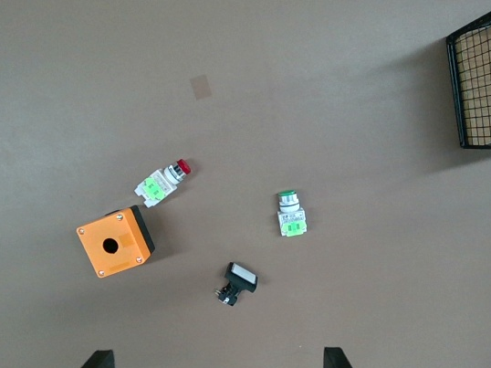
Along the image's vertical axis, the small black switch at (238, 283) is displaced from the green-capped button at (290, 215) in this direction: down.
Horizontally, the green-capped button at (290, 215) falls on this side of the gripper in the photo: right
